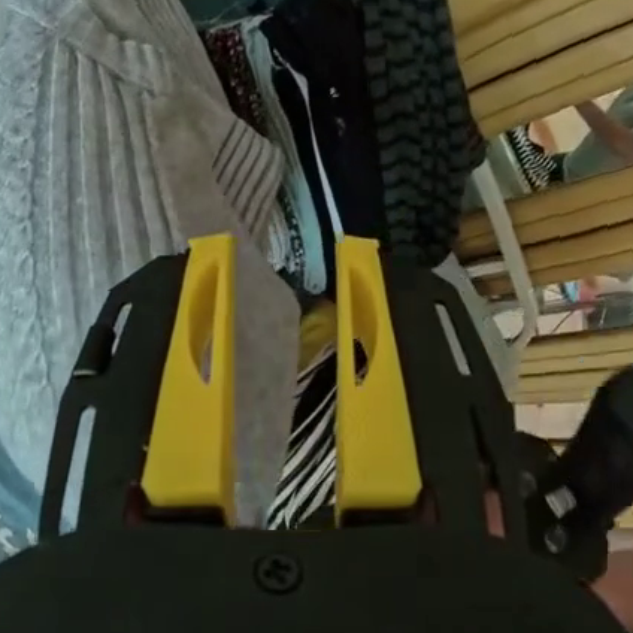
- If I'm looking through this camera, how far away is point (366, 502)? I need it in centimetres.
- 7 cm
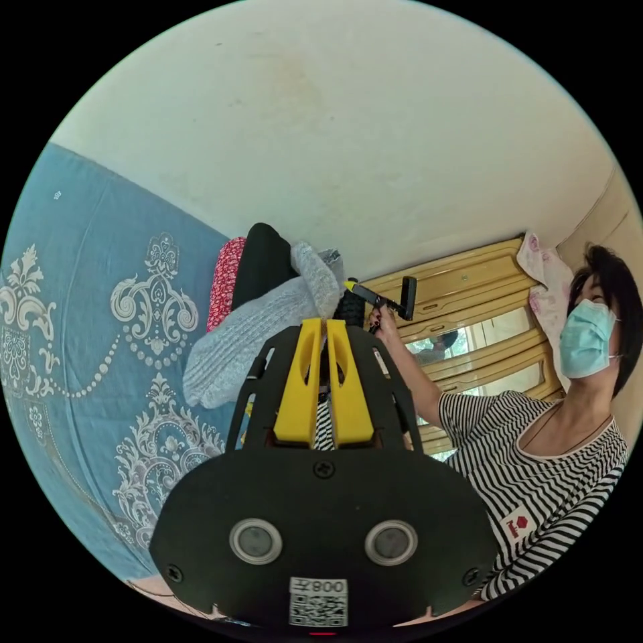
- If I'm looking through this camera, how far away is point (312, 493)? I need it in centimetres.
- 4 cm
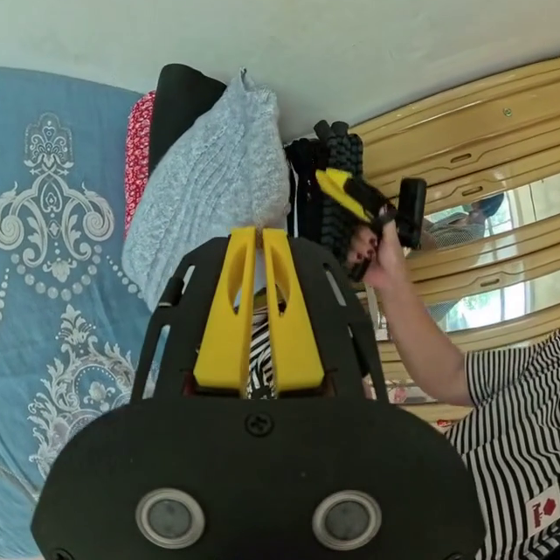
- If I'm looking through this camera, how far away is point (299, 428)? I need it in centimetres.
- 5 cm
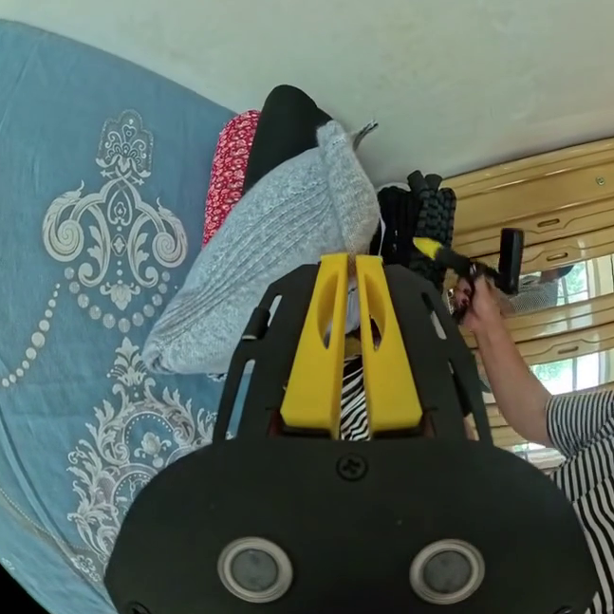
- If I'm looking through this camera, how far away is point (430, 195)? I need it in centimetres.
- 58 cm
